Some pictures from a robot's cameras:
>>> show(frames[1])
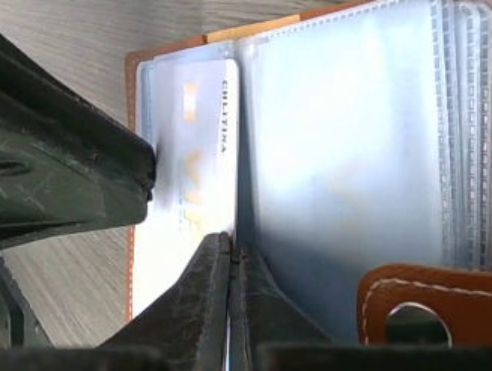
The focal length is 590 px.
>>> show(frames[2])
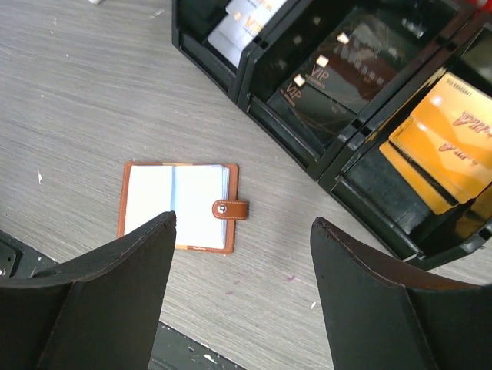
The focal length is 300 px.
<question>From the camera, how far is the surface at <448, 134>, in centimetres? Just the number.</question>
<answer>27.6</answer>
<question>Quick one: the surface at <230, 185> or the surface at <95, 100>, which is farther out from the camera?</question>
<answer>surface at <95, 100></answer>
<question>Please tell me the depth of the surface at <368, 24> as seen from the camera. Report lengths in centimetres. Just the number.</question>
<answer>31.2</answer>
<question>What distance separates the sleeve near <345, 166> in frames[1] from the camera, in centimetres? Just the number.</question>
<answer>12.0</answer>
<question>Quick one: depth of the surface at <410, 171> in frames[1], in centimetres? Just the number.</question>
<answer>10.7</answer>
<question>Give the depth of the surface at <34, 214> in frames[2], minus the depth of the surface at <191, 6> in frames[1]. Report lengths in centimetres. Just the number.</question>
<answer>26.3</answer>
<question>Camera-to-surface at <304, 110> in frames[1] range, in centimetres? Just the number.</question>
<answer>12.9</answer>
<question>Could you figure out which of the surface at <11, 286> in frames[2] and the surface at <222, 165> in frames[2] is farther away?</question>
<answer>surface at <222, 165> in frames[2]</answer>
